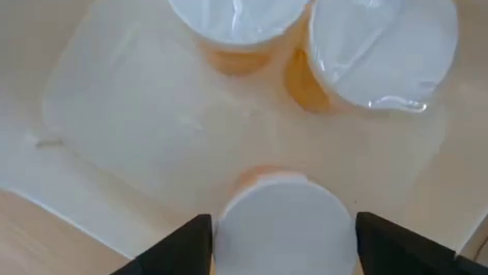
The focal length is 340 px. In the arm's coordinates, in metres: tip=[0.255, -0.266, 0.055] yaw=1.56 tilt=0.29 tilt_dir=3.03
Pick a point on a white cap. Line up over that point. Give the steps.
White cap: pixel (285, 247)
Spot straight below the gripper: (288, 232)
Gap right in the image ~ -0.001 m
Gap up in the image ~ -0.003 m
Image right, in the arm's axes = (cos(yaw), sin(yaw)) = (cos(1.56), sin(1.56)) = (0.011, 1.000)
Image up, in the arm's axes = (-sin(yaw), cos(yaw)) = (-1.000, 0.011)
Move = gap right * image right + gap up * image up = -0.001 * (0.011, 1.000) + (-0.003) * (-1.000, 0.011) = (0.003, -0.001) m
Goal = tip + move = (0.255, -0.266) + (0.003, -0.001) = (0.258, -0.267) m
Distance to move = sqrt(0.003**2 + (-0.001)**2) = 0.003 m
Lined up before the move (within 0.02 m)? 0.003 < 0.02, so yes
